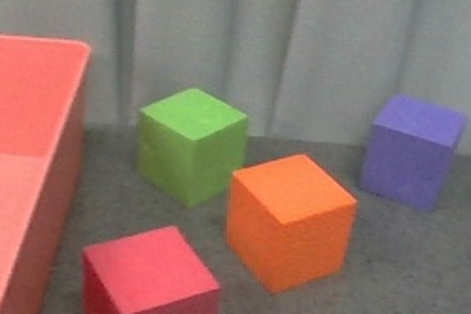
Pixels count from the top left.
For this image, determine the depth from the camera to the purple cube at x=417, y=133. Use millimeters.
Around 572 millimeters.
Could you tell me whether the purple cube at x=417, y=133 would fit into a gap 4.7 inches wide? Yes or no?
Yes
